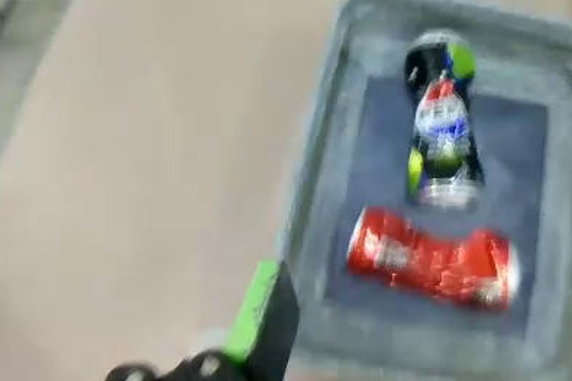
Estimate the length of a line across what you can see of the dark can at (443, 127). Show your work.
Actual size ≈ 14.2 cm
Endpoints: (440, 30), (446, 207)
Size in pixels = √((446 - 440)² + (207 - 30)²) = 177 px
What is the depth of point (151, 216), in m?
0.425
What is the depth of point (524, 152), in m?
0.424
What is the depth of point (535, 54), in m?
0.424
